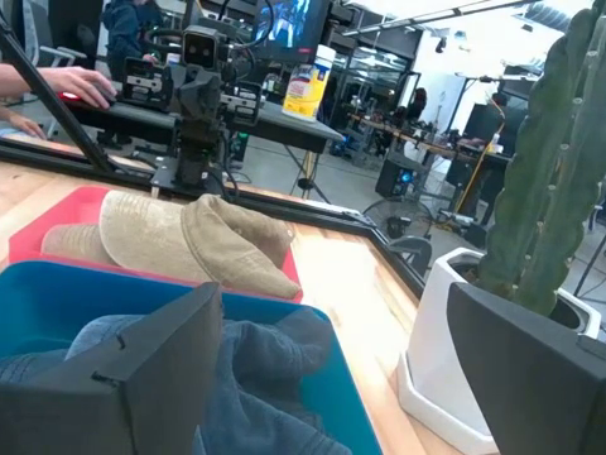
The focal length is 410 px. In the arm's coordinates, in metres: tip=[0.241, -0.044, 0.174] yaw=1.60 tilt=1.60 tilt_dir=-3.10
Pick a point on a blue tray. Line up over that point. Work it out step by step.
Blue tray: pixel (27, 316)
Going straight down, the gripper lands: below the picture
Offset right in the picture ≈ -0.187 m
Offset up in the picture ≈ 0.183 m
Picture right, in the arm's axes = (cos(yaw), sin(yaw)) = (cos(1.60), sin(1.60)) = (-0.029, 1.000)
Picture up, in the arm's axes = (-sin(yaw), cos(yaw)) = (-1.000, -0.029)
Move = offset right × picture right + offset up × picture up = -0.187 × (-0.029, 1.000) + 0.183 × (-1.000, -0.029) = (-0.178, -0.192) m
New position = tip + move = (0.241, -0.044) + (-0.178, -0.192) = (0.063, -0.236) m
Length of the move = √((-0.178)² + (-0.192)²) = 0.262 m
Lined up already (within 0.02 m)? 0.262 ≥ 0.02, so no
